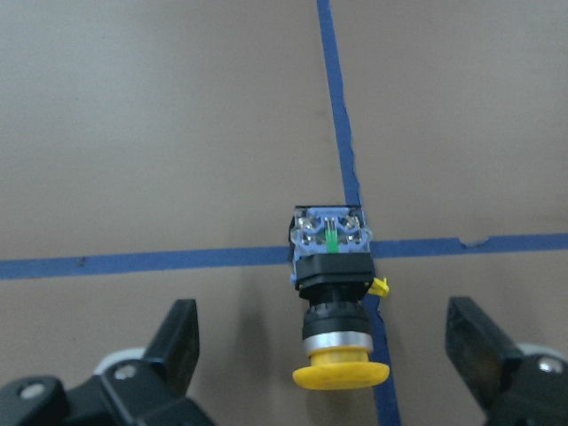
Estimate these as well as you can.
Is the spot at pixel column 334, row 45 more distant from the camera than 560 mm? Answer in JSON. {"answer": false}
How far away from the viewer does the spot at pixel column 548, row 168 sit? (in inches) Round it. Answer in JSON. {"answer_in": 10}
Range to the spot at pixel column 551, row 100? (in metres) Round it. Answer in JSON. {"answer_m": 0.28}
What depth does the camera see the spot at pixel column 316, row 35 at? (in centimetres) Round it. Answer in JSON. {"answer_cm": 29}
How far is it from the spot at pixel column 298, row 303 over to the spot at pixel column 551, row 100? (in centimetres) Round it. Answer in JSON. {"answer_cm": 22}
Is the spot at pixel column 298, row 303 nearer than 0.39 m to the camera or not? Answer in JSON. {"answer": true}
